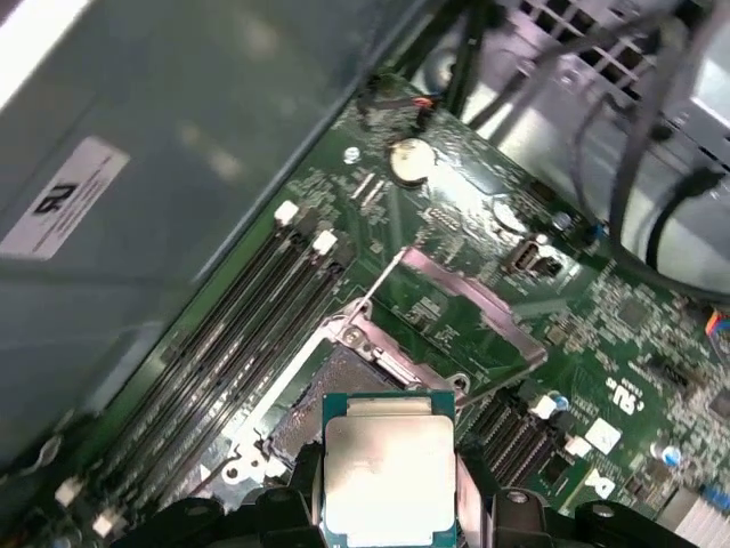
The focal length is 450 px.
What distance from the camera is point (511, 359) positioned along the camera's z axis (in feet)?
0.68

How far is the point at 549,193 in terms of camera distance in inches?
8.10

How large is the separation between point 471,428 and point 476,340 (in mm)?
40

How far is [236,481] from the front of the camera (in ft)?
0.66

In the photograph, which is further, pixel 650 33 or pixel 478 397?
pixel 478 397

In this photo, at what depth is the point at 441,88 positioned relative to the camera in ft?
0.74

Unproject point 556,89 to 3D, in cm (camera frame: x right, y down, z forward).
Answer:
(9.7, -9.6, 22.6)

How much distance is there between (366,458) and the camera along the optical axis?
0.489 feet

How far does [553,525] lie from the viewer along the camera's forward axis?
10.6cm

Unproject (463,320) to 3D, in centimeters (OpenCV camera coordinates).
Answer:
(4.6, 1.8, 20.8)

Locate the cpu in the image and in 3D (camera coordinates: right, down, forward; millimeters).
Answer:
[388,468], at (8, 62, 149)

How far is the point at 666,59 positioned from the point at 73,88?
0.16 meters

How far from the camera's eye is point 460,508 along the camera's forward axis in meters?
0.14

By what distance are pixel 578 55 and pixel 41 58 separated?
0.749 feet

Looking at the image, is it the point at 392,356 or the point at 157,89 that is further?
the point at 392,356

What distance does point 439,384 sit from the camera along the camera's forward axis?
194mm

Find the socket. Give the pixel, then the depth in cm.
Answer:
[332,383], 20.1 cm

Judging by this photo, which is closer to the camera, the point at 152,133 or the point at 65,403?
the point at 152,133

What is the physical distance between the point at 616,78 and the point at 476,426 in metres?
0.18
